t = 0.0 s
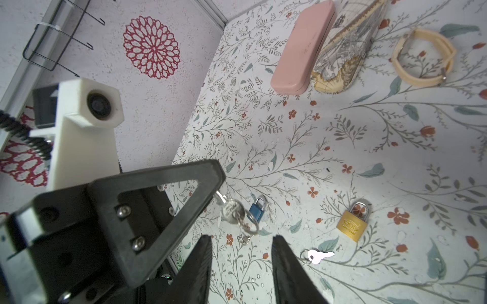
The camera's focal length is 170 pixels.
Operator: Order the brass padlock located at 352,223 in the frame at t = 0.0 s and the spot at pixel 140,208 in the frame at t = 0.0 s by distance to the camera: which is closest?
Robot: The spot at pixel 140,208 in the frame at t = 0.0 s
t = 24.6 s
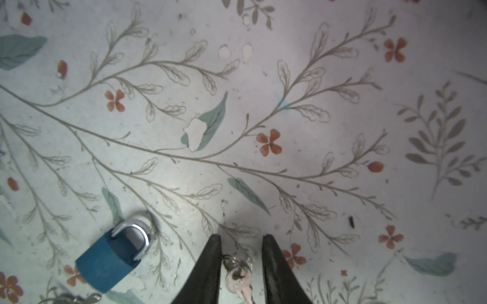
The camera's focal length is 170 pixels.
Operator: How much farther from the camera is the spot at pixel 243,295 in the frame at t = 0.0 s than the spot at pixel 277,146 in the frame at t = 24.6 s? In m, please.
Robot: 0.179 metres
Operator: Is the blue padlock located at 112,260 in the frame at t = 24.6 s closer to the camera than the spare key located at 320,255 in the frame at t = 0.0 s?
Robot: Yes
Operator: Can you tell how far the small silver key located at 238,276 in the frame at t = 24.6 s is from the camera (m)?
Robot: 0.100 metres
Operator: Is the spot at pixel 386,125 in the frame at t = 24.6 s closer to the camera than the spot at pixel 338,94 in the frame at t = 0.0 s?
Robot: Yes
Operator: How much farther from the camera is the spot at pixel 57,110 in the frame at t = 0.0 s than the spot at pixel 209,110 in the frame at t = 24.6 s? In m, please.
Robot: 0.025 metres
